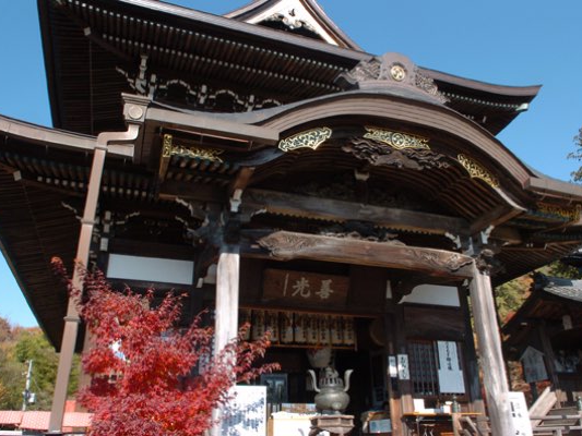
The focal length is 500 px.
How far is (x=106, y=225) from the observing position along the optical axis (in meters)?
8.61

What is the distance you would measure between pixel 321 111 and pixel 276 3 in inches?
240

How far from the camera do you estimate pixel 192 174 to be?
7140mm

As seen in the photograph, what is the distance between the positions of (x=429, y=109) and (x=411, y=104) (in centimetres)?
31

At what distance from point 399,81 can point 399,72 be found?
155 mm

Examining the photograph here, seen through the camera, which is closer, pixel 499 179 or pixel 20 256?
pixel 499 179

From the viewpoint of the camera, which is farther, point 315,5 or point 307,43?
point 315,5

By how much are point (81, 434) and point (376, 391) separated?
691 centimetres

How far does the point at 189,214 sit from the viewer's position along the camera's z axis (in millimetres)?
8631

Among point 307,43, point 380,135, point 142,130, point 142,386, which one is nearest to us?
point 142,386

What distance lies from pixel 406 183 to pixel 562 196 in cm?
250

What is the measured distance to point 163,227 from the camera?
9.02 m

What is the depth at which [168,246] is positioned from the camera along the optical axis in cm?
903

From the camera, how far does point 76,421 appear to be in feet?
23.8

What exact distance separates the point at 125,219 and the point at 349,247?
3.86m

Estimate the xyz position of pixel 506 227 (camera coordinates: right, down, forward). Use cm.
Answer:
(394, 17, 921)

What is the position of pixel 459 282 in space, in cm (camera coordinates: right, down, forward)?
(377, 146, 1128)

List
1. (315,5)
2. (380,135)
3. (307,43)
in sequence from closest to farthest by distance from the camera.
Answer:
(380,135) → (307,43) → (315,5)

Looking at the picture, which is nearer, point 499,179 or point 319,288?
point 499,179

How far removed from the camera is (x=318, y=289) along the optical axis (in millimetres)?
9965

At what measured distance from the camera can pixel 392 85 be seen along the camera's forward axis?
25.5ft

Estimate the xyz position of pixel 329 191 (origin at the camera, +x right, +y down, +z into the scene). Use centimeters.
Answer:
(63, -44, 832)

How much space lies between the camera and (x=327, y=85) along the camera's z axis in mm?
10284
